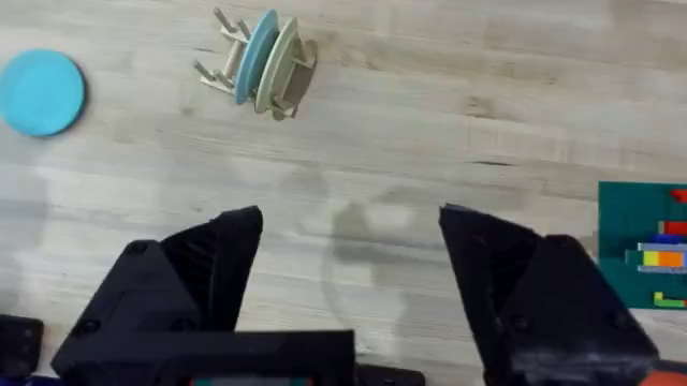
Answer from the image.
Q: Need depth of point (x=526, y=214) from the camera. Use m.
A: 0.506 meters, roughly.
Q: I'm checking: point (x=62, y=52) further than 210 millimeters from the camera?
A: Yes.
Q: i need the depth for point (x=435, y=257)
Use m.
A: Somewhere near 0.506 meters.
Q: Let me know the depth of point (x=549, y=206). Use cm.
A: Somewhere near 50.6 centimeters.
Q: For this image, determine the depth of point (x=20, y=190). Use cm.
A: About 51.7 centimeters.
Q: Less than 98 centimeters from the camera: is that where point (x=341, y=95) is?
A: Yes.
